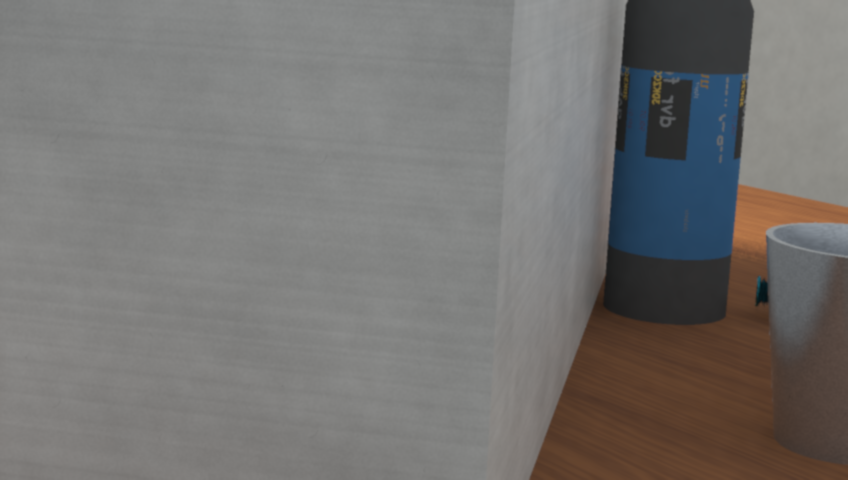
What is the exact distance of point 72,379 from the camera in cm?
47.6

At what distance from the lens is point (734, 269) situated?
100.3 centimetres

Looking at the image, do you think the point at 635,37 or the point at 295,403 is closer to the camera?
the point at 295,403

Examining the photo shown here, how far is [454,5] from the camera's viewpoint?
1.396 ft

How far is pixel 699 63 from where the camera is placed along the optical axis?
2.663 feet

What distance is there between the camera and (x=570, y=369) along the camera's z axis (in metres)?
0.743

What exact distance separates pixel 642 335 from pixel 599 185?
94mm

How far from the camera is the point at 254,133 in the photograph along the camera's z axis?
0.446 meters

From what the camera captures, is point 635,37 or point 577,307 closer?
point 577,307

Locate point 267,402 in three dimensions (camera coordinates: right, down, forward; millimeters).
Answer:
(-51, 53, 463)

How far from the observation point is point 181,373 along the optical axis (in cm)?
46.7

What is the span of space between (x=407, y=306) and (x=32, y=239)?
12.9 centimetres

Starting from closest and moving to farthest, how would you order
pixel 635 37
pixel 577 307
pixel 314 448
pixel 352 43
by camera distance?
pixel 352 43
pixel 314 448
pixel 577 307
pixel 635 37

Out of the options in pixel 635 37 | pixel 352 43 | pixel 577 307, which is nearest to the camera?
pixel 352 43

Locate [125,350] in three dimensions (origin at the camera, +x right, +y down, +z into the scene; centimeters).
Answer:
(-10.0, 3.7, 47.0)

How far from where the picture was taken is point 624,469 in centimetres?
60.2

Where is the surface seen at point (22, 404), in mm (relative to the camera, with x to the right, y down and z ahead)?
(-137, 56, 482)

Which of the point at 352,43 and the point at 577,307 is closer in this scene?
the point at 352,43

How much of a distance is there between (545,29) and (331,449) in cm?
16.8

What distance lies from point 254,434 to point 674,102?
0.430 metres

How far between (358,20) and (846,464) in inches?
12.78

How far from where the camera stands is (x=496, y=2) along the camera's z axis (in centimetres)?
42.3

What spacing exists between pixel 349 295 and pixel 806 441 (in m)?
0.271
